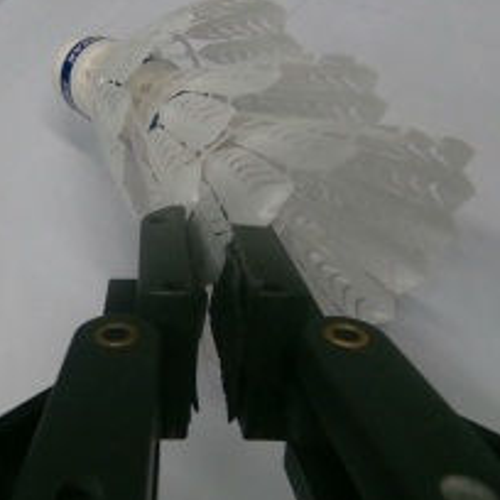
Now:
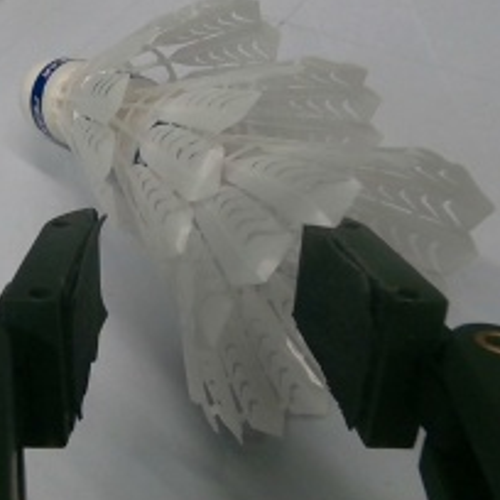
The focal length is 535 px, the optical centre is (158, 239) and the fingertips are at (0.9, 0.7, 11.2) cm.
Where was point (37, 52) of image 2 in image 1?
[71, 24]
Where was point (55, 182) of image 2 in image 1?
[81, 153]
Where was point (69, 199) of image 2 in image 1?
[93, 168]
